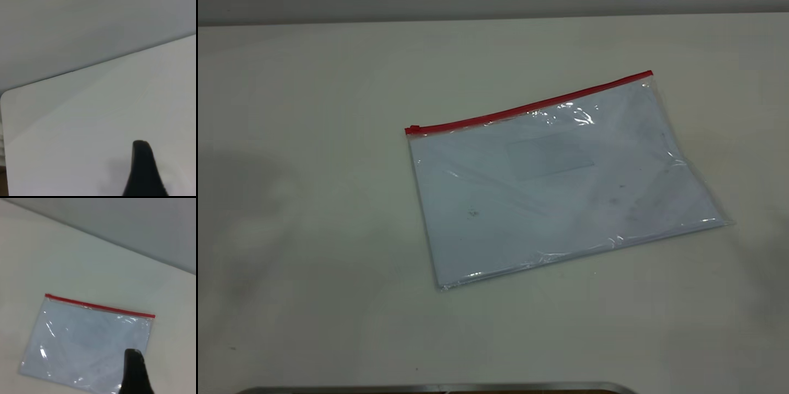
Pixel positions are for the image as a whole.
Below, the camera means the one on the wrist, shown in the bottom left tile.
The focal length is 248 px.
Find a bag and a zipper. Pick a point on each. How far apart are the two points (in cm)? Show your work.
Bag: pixel (88, 341), depth ≈ 67.6 cm
Zipper: pixel (100, 306), depth ≈ 71.4 cm
Gap in the image plane ≈ 9.8 cm
Depth gap = 71.4 - 67.6 = 3.8 cm
Distance = √(gap in the image plane² + depth gap²) = √(9.8² + 3.8²) = 10.5 cm
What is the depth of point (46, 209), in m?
0.849
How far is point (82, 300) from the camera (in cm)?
72.9
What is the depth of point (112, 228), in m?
0.760
